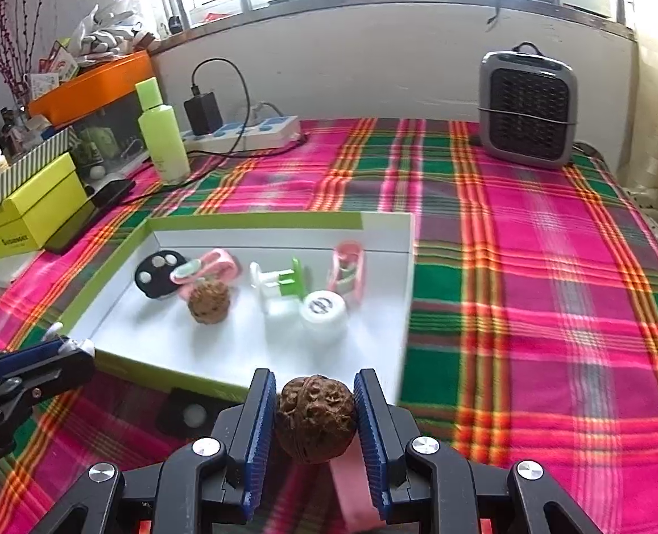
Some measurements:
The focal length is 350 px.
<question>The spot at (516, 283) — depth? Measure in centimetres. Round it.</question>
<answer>The camera is 22cm from the spot at (516, 283).</answer>
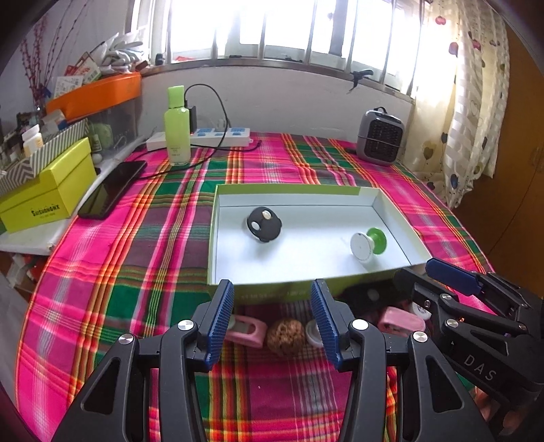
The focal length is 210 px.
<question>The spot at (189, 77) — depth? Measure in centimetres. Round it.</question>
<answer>The camera is 45cm from the spot at (189, 77).</answer>
